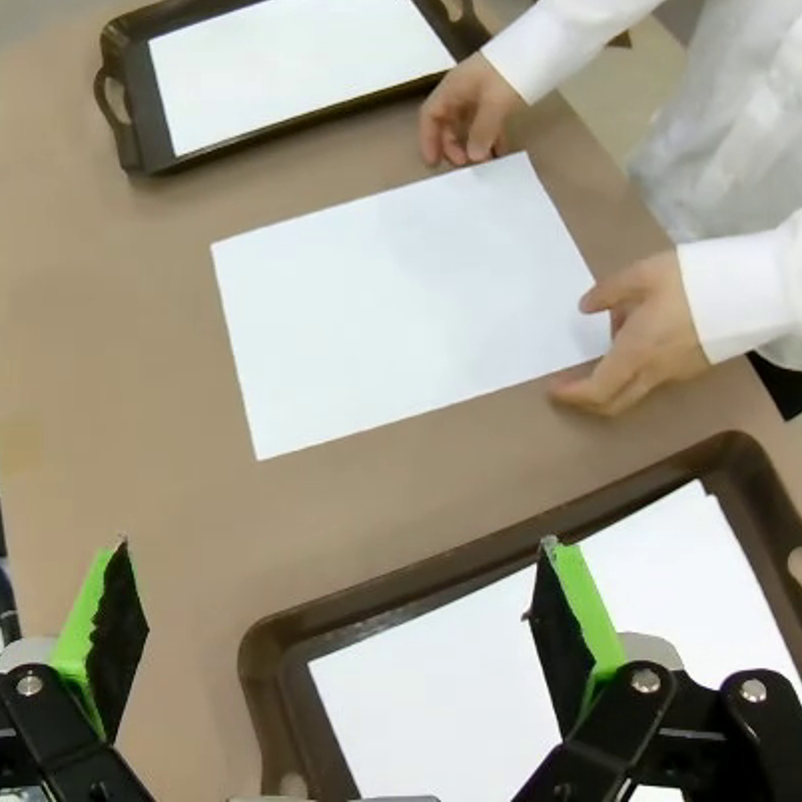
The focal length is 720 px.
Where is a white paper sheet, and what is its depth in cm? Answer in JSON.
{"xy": [398, 304], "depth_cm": 57.1}
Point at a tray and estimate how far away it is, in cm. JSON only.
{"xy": [126, 92], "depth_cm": 73.6}
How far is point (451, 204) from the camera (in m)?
0.610
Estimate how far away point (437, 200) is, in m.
0.614
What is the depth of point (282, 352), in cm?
56.4
